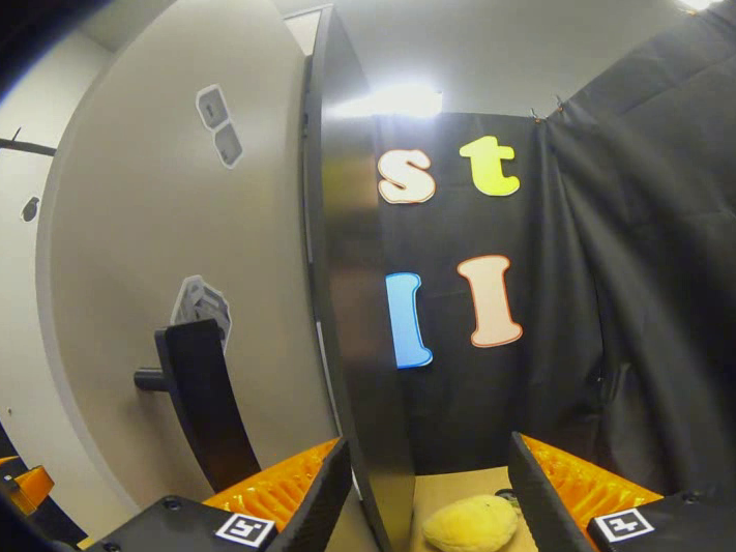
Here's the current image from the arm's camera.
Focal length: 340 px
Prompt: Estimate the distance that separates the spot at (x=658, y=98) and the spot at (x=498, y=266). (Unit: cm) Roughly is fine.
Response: 76 centimeters

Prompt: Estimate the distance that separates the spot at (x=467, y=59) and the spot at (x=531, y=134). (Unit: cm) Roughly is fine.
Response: 50 centimeters

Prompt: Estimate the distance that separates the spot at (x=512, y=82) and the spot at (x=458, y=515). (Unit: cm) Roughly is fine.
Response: 170 centimeters

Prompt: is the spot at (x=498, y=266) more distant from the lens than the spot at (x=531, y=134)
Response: nope

